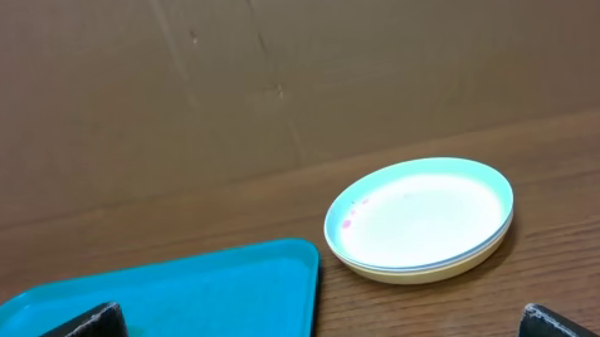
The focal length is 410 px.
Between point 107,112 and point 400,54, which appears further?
point 107,112

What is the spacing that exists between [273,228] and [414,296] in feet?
0.724

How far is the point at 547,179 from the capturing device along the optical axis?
42.2cm

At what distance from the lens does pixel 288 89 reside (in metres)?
0.615

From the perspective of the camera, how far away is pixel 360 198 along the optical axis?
0.471m

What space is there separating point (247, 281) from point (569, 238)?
1.002 feet

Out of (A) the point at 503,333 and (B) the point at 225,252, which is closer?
(A) the point at 503,333

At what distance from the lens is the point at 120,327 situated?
0.311 ft

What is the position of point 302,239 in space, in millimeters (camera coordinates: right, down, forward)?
(3, 77, 439)

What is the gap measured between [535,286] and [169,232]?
471 mm

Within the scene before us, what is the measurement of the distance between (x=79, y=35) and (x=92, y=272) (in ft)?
1.173

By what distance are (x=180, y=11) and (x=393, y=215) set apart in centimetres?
41.8

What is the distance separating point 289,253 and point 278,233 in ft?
0.202

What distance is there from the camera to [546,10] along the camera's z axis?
50.2cm

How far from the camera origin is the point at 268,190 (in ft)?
2.018

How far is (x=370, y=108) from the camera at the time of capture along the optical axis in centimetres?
60.2

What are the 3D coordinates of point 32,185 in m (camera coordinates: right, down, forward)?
(-0.504, 0.032, 0.789)

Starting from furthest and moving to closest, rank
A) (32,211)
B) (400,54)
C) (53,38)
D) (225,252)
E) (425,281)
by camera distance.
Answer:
(32,211), (53,38), (400,54), (225,252), (425,281)

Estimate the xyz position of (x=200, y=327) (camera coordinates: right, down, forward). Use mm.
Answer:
(-93, 149, 384)

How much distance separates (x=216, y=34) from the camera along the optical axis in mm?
600

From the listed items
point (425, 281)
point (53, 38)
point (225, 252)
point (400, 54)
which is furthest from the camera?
point (53, 38)

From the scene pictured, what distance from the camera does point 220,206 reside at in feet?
2.023
